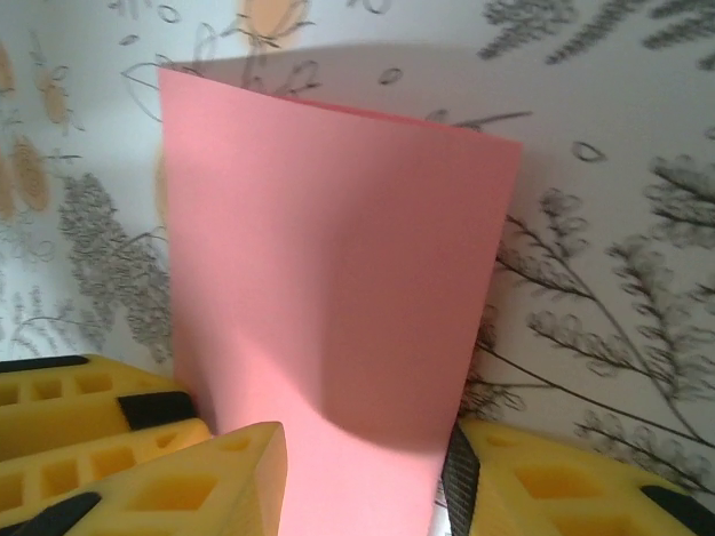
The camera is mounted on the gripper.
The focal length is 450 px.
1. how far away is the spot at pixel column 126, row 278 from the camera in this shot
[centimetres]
Roughly 15.4 centimetres.
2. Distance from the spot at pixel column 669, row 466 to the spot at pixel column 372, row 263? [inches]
That's roughly 2.3 inches.
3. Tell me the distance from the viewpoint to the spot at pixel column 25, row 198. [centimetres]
I'd say 18.4 centimetres.
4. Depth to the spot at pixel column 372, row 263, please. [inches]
About 3.3 inches from the camera.
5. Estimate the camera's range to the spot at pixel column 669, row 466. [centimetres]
7.0 centimetres.
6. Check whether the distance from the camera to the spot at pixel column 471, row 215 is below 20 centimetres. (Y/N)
Y
